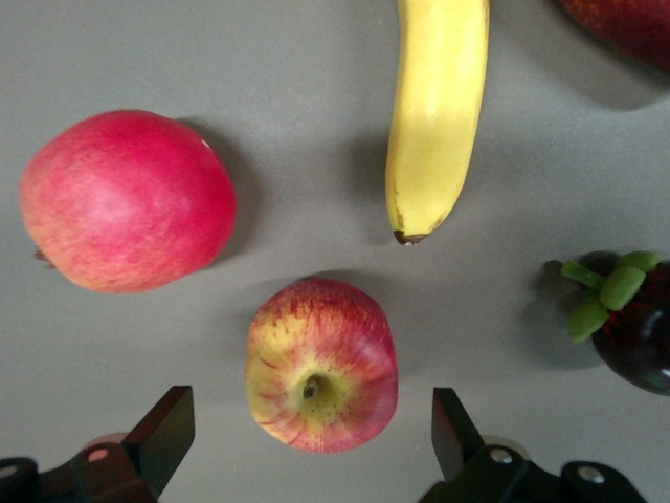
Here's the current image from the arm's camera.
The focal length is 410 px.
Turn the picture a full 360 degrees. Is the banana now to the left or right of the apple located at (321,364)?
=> right
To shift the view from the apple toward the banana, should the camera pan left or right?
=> right
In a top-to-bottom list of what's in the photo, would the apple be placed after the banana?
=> yes
